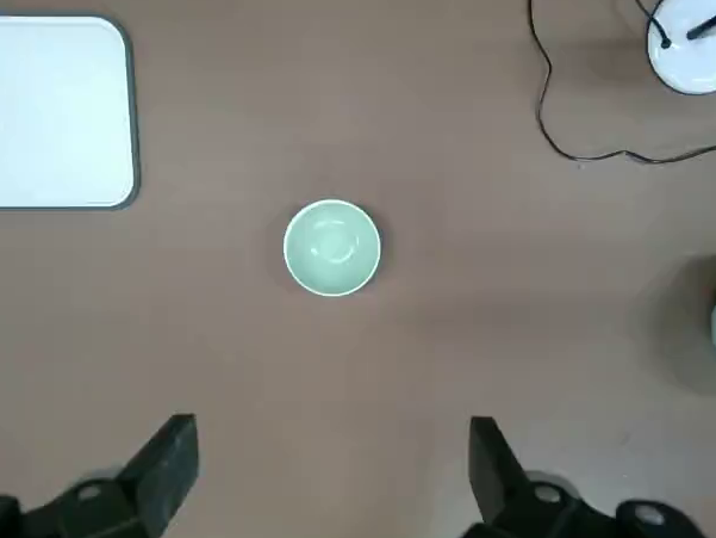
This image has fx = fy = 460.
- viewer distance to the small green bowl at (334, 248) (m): 0.621
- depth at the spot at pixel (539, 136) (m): 0.608
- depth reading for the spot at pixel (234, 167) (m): 0.620
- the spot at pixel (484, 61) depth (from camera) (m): 0.597
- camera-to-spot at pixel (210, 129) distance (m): 0.614
